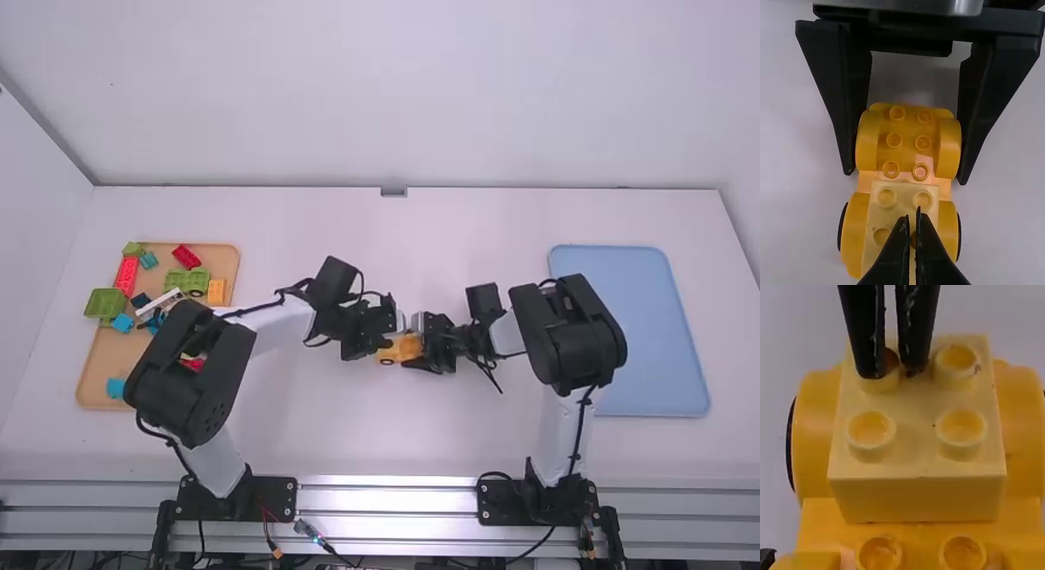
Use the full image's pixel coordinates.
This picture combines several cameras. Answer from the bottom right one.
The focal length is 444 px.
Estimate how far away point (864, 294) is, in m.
0.072
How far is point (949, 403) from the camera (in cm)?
8.7
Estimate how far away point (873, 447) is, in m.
0.079
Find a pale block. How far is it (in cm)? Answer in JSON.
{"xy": [919, 491], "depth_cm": 8.1}
